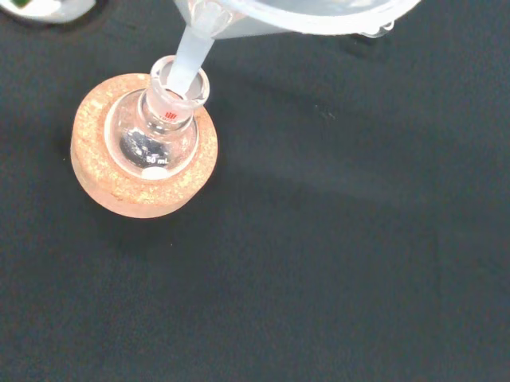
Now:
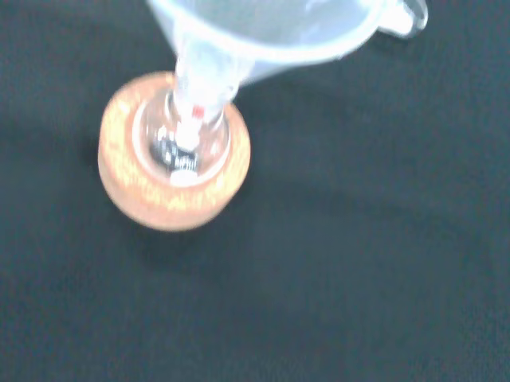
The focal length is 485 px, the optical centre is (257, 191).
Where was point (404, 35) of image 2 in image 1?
[372, 35]
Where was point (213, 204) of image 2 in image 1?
[180, 196]
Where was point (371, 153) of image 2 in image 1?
[334, 150]
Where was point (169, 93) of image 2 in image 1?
[142, 94]
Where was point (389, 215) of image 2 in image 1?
[346, 209]
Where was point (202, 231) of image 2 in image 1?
[169, 221]
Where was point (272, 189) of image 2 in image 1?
[238, 182]
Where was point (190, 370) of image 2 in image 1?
[154, 349]
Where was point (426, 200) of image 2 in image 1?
[382, 195]
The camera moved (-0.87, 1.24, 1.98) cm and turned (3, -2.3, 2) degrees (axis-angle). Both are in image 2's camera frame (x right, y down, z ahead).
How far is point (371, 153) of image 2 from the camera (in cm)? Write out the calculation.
Match in image 1: (334, 150)
Lens distortion: small
Corrected for the turn = (334, 150) rotated by (-3, 2.3, -2) degrees = (353, 172)
Disparity in y = 172 − 153 = 19 px
Pixels from centre = 172 − 191 = -19 px
Depth = (focal length × move down − pixels from centre × move ahead) / disparity = (485 × 1.24 − (-19) × 1.98) / 19 = (601.4 − (-37.62)) / 19 = 639.02 / 19 = 33.6 cm
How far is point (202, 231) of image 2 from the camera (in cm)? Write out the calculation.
Match in image 1: (169, 221)
Lens distortion: small
Corrected for the turn = (169, 221) rotated by (-3, 2.3, -2) degrees = (190, 249)
Disparity in y = 249 − 231 = 18 px
Pixels from centre = 249 − 191 = 58 px
Depth = (focal length × move down − pixels from centre × move ahead) / disparity = (485 × 1.24 − 58 × 1.98) / 18 = (601.4 − 114.84) / 18 = 486.56 / 18 = 27.0 cm
